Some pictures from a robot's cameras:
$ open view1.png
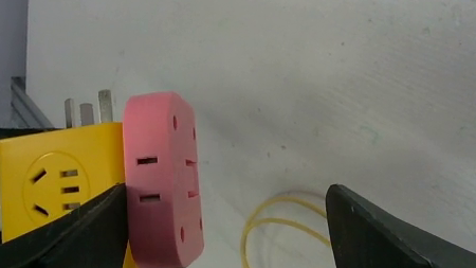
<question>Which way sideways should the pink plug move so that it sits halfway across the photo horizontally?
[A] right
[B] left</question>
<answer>[A]</answer>
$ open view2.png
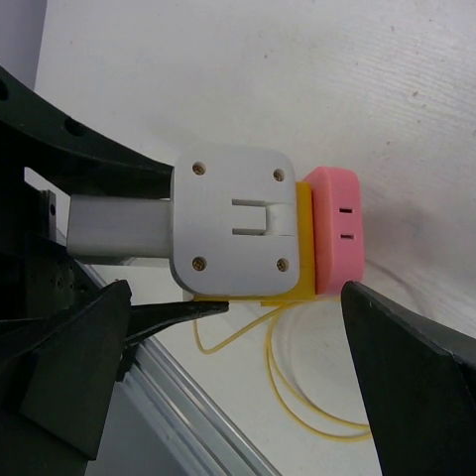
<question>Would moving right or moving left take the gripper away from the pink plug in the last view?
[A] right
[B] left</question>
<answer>[B]</answer>
